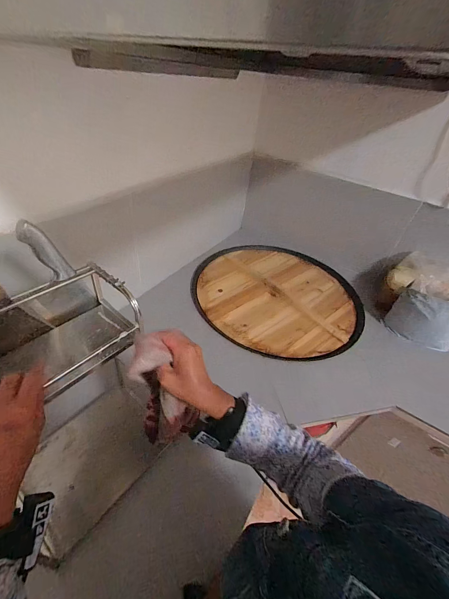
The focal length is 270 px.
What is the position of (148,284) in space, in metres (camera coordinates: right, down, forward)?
(-0.290, -0.057, 1.007)

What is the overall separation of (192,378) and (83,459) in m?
0.400

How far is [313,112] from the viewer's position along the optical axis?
4.158ft

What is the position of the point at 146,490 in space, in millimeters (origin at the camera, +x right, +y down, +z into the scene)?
(-179, 437, 612)

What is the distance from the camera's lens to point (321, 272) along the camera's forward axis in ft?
4.106

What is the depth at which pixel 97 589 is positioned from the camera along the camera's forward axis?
501 millimetres

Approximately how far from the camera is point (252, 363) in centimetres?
90.1

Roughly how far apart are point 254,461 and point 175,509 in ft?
1.163

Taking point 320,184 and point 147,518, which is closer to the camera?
point 147,518

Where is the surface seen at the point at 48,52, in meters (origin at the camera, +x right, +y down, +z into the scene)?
(-0.353, -0.495, 0.524)

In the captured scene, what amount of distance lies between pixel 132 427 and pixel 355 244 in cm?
134.9

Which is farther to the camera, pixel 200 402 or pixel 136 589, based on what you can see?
pixel 136 589

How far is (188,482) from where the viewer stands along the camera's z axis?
63.7 centimetres

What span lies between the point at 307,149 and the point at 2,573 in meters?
1.691

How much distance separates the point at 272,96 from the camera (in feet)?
3.685

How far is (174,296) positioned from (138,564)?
741 mm

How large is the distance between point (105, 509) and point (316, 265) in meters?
1.210

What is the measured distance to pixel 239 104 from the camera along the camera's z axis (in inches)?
46.75

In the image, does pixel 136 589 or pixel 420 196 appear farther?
pixel 420 196

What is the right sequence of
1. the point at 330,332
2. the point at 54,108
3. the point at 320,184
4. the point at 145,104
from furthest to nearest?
the point at 320,184 → the point at 330,332 → the point at 145,104 → the point at 54,108

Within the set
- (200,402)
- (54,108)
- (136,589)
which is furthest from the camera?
(54,108)

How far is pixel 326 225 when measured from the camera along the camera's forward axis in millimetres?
1563

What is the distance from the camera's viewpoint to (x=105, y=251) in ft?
2.710
